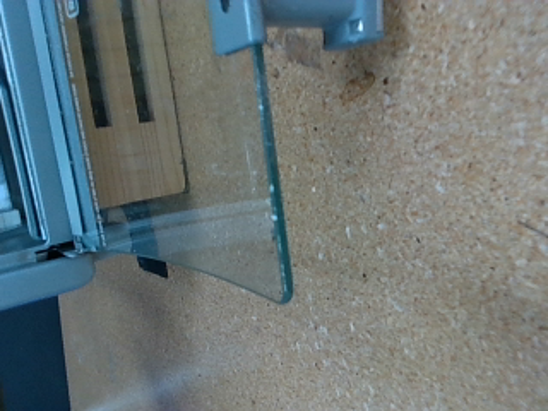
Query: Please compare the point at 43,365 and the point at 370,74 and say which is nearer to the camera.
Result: The point at 370,74 is in front.
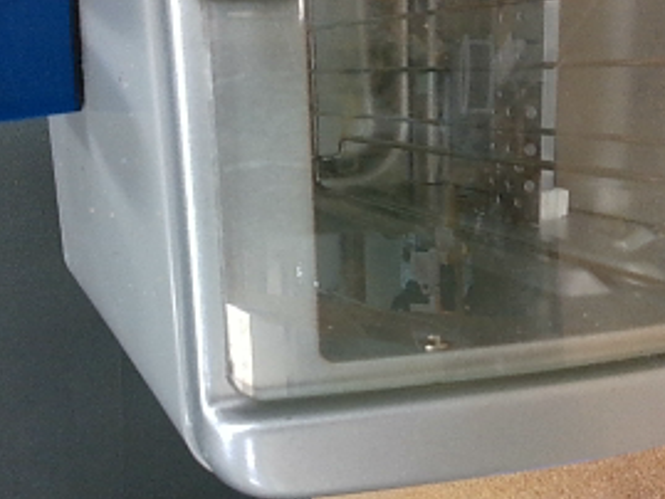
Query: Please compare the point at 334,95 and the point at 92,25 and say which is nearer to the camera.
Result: The point at 92,25 is in front.
